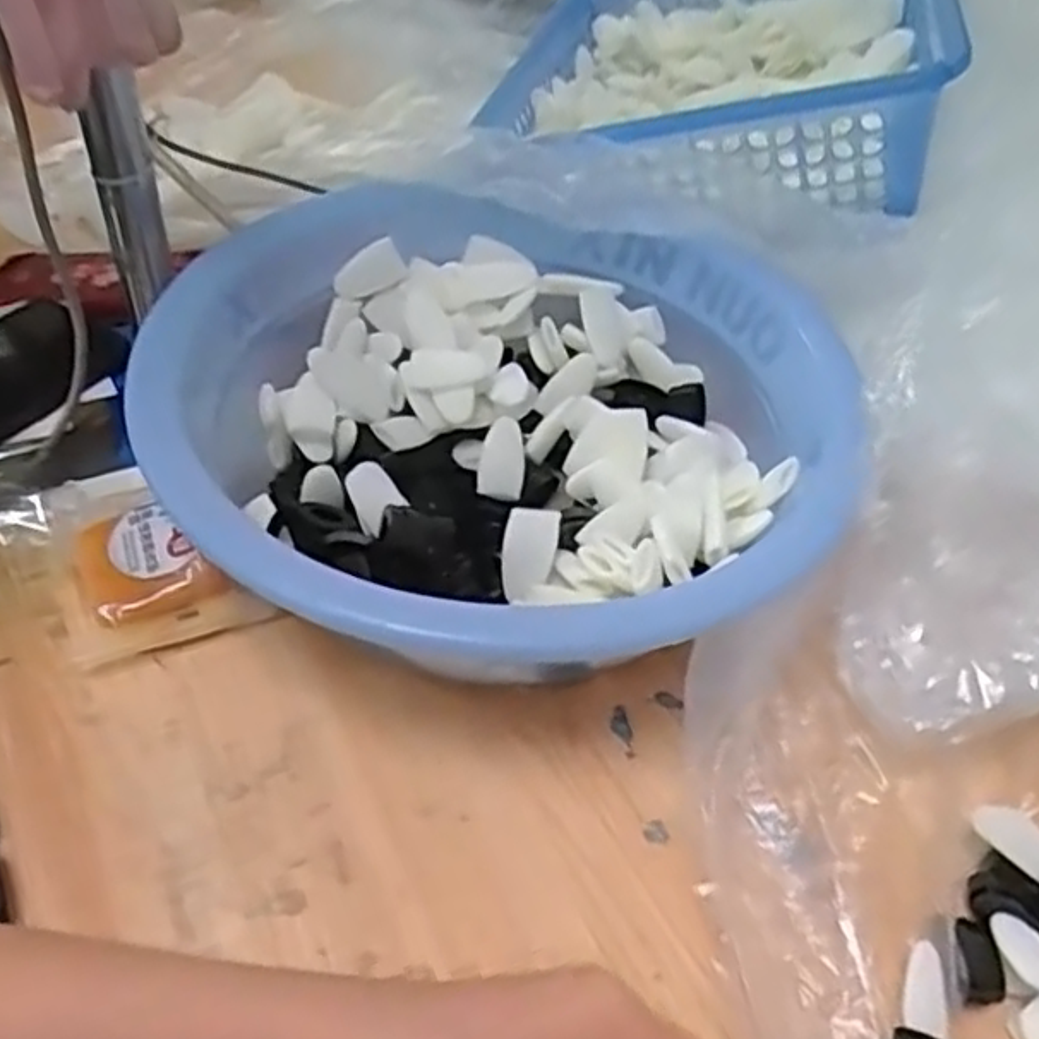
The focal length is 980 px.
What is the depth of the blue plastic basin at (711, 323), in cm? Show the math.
Edges: (126, 369), (852, 509)
Actual size ≈ 37.7 cm
Size in the image = √((852 - 126)² + (509 - 369)²) = 739 px
Distance from the camera = focal length × actual size / size in the image = 980 × 37.7 / 739 = 50.0 cm
